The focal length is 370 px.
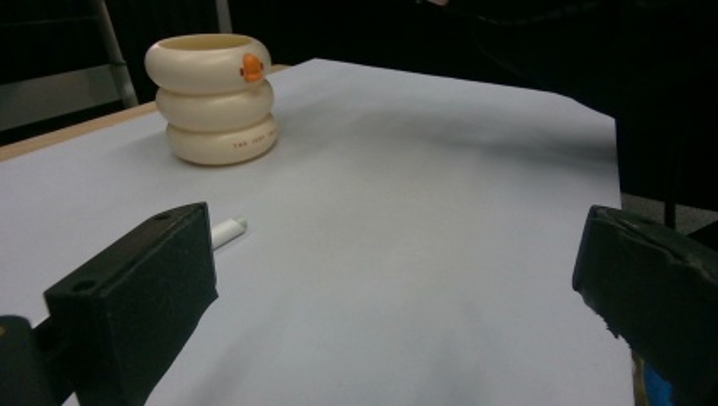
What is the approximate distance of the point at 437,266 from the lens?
0.769ft

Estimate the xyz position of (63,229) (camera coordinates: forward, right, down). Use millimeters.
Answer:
(260, -211, 18)

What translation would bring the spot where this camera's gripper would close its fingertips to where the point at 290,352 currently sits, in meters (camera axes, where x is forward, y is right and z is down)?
(0.067, -0.043, 0.066)

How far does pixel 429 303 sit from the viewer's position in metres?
0.208

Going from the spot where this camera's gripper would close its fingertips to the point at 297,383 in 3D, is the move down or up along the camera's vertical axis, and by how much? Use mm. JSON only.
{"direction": "down", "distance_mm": 75}

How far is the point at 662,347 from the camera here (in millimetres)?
67

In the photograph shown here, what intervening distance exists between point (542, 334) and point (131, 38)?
205.4cm

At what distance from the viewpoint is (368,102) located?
0.496 m

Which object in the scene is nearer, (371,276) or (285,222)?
(371,276)

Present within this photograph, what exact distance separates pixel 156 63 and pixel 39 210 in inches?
5.69

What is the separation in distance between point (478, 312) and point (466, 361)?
0.034m

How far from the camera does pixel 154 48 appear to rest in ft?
0.996

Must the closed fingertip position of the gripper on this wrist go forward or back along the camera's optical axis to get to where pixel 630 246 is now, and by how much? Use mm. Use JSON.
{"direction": "back", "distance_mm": 42}

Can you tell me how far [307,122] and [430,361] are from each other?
322 mm

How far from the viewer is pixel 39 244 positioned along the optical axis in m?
0.245

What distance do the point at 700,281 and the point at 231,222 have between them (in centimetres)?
23.6

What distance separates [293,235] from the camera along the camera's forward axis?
257mm

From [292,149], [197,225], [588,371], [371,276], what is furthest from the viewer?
[292,149]

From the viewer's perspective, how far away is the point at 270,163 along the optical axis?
0.348 meters

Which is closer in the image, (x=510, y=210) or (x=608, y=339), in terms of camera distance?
(x=608, y=339)

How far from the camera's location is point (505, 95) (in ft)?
1.742

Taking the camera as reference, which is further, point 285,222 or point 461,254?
point 285,222

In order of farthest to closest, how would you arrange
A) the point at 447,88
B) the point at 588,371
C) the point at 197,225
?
the point at 447,88
the point at 588,371
the point at 197,225

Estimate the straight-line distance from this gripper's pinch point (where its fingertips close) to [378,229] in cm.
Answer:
15.3

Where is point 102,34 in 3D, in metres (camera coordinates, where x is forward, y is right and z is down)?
(1.530, -1.078, -0.710)

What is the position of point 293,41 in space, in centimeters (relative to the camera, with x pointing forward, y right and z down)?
(149.7, -26.7, -66.3)

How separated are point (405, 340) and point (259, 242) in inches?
4.69
